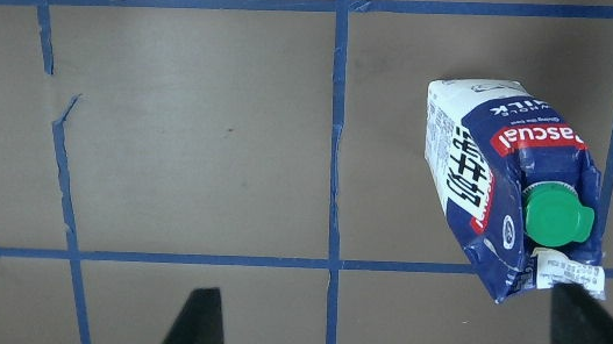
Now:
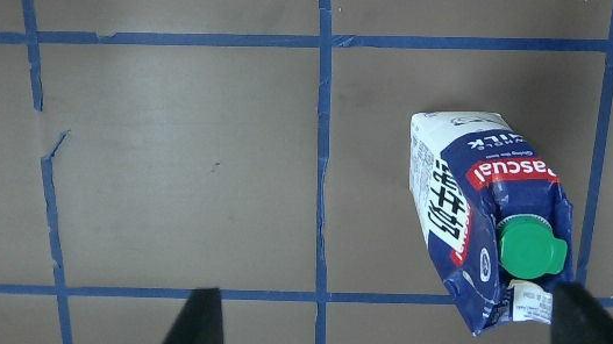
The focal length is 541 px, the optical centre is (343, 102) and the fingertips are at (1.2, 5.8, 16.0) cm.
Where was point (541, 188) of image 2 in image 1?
[568, 155]
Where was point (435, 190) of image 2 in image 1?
[455, 157]
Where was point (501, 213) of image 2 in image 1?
[527, 180]
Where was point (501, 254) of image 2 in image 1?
[526, 221]
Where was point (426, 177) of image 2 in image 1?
[445, 144]
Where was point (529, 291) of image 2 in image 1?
[554, 259]
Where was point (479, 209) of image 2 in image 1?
[505, 176]
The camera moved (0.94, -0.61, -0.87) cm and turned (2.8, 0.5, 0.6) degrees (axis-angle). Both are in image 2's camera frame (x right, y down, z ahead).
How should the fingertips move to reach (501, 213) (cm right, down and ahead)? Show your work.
Match in image 1: (527, 180)
Lens distortion: small
Without the rotation = (527, 180) rotated by (-2.8, -0.5, -0.6) degrees = (524, 205)
Parallax in x = 524 - 501 = 23 px
Pixels from centre = 524 - 343 = 181 px
Depth = (focal length * move right - pixels from centre * move ahead) / parallax = (541 * 0.94 - 181 * (-0.87)) / 23 = (508.54 - (-157.47)) / 23 = 666.01 / 23 = 29.0 cm
Right of the camera = (x - centre x) * depth / focal length = (501 - 343) * 29.0 / 541 = 8.5 cm
Down from the camera = (y - centre y) * depth / focal length = (213 - 102) * 29.0 / 541 = 6.0 cm
From the fingertips = (right, down, depth) - fingertips = (8.5, 6.0, 29.0) - (1.2, 5.8, 16.0) = (7.3, 0.2, 13.0) cm
Between the fingers? no
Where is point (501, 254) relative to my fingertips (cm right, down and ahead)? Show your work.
Match in image 1: (526, 221)
Lens distortion: small
Without the rotation = (526, 221) rotated by (-2.8, -0.5, -0.6) degrees = (524, 247)
Parallax in x = 524 - 501 = 23 px
Pixels from centre = 524 - 343 = 181 px
Depth = (focal length * move right - pixels from centre * move ahead) / parallax = (541 * 0.94 - 181 * (-0.87)) / 23 = (508.54 - (-157.47)) / 23 = 666.01 / 23 = 29.0 cm
Right of the camera = (x - centre x) * depth / focal length = (501 - 343) * 29.0 / 541 = 8.5 cm
Down from the camera = (y - centre y) * depth / focal length = (254 - 102) * 29.0 / 541 = 8.1 cm
From the fingertips = (right, down, depth) - fingertips = (8.5, 8.1, 29.0) - (1.2, 5.8, 16.0) = (7.3, 2.3, 13.0) cm
Between the fingers? no
